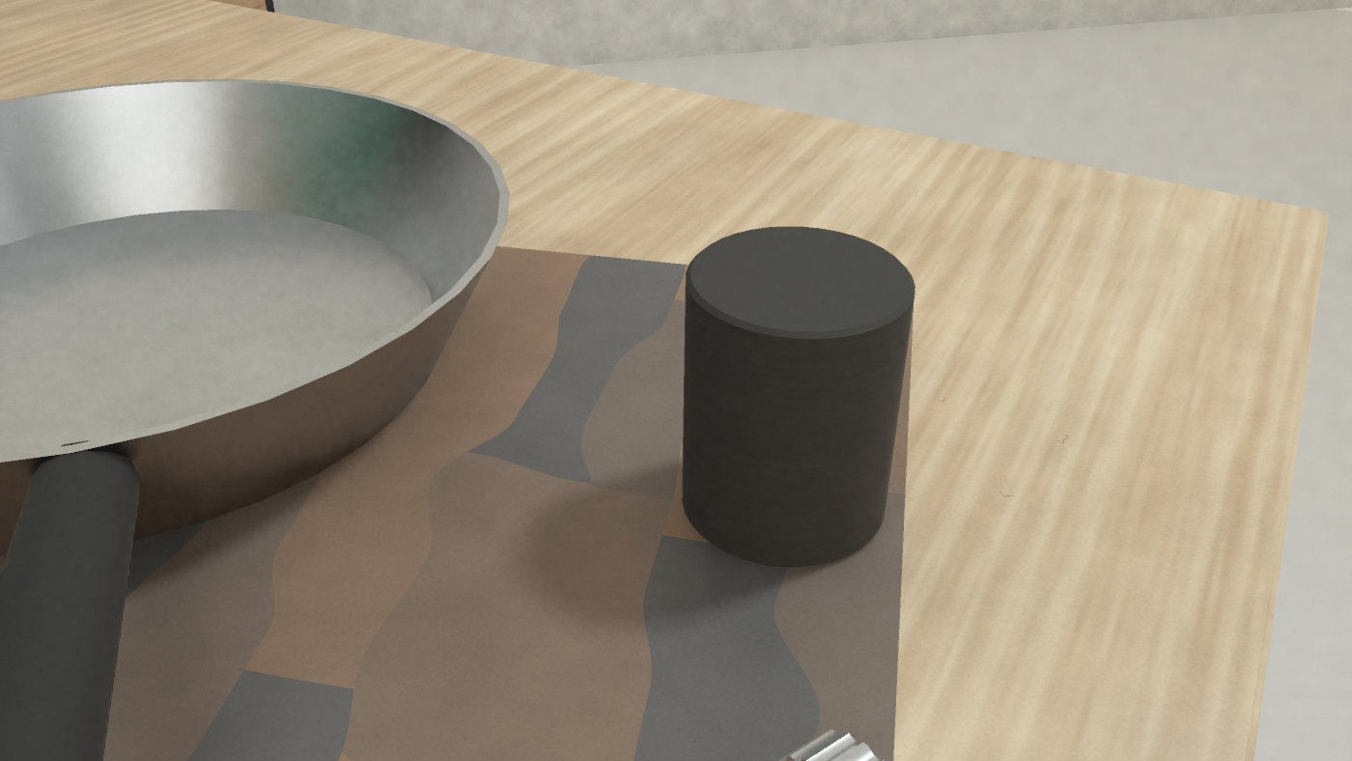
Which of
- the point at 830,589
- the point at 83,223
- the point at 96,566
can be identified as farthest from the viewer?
the point at 83,223

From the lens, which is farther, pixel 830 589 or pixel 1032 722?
pixel 830 589

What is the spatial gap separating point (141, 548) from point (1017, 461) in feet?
0.757

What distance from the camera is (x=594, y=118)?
54.2 cm

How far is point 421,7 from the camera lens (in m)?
3.205

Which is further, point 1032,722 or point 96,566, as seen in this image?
point 1032,722

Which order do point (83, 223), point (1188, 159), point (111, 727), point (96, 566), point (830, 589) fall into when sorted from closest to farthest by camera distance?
point (96, 566), point (111, 727), point (830, 589), point (83, 223), point (1188, 159)

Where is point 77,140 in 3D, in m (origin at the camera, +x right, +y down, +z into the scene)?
(-0.219, -0.088, 0.437)

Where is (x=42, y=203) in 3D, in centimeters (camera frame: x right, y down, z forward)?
(-22.9, -6.4, 43.2)

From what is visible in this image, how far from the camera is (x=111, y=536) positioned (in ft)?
0.761

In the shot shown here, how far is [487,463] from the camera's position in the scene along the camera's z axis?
0.327m

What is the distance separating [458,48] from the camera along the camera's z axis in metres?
0.622

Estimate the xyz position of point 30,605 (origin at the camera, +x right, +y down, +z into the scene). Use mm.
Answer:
(-109, 38, 201)

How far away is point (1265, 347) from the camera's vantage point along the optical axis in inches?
15.05

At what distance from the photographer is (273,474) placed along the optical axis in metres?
0.305

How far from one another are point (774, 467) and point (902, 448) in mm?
71

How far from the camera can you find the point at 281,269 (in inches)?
16.14

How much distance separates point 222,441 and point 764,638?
0.437 ft

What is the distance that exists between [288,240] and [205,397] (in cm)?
9.9

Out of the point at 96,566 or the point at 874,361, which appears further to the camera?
the point at 874,361

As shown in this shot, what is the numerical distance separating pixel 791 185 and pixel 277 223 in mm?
199

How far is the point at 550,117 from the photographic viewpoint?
0.543m

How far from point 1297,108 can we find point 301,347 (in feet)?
11.095
